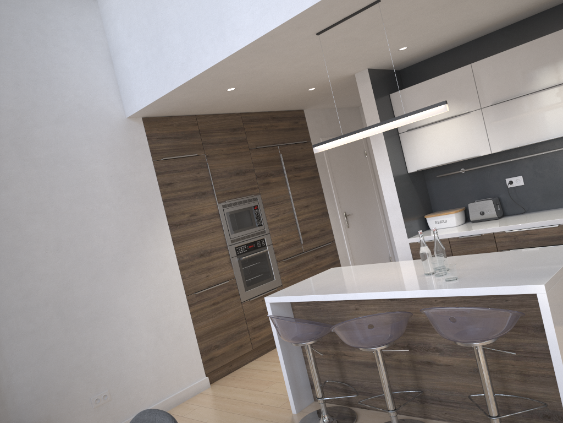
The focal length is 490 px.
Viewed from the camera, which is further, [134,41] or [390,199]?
[390,199]

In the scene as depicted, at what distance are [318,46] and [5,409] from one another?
10.8ft

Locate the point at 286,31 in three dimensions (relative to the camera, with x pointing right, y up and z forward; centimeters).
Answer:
(3, 112, 303)

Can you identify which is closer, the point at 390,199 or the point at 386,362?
the point at 386,362

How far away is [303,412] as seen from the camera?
344 centimetres

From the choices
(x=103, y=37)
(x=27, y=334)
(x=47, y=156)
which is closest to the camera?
(x=27, y=334)

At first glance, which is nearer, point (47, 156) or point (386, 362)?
point (386, 362)

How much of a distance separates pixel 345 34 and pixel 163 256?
2.38 meters

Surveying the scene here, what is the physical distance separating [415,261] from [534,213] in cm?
160

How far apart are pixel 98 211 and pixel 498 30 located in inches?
149

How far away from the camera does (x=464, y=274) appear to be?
2704 mm

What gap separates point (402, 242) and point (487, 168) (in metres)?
1.05

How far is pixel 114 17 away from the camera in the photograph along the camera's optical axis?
13.4ft

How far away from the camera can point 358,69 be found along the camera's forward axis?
452 cm

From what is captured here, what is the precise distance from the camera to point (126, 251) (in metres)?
4.05

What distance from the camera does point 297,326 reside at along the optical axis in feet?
9.77

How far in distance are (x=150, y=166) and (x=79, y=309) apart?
1359 millimetres

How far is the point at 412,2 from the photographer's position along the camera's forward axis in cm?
307

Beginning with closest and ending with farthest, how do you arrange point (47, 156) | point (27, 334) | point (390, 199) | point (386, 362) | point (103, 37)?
1. point (386, 362)
2. point (27, 334)
3. point (47, 156)
4. point (103, 37)
5. point (390, 199)

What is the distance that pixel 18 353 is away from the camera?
11.1 feet

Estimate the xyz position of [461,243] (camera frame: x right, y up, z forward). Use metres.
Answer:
(1.58, -0.28, 4.27)

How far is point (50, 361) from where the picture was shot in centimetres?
352

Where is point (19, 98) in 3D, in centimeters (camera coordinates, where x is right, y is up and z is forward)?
(-196, 84, 364)
